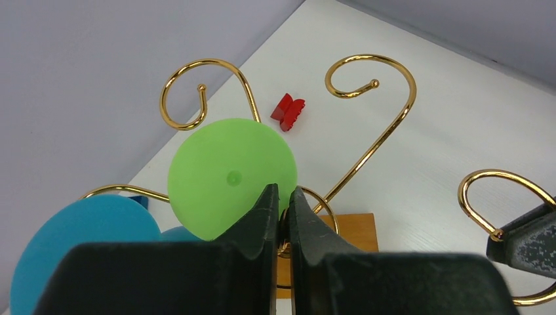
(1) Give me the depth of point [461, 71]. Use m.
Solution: 0.545 m
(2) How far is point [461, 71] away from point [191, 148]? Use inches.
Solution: 22.6 in
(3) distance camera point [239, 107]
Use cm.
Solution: 57.7 cm
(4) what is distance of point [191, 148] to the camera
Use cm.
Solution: 16.6 cm
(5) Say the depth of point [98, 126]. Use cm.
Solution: 45.1 cm
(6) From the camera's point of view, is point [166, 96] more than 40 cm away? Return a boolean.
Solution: true
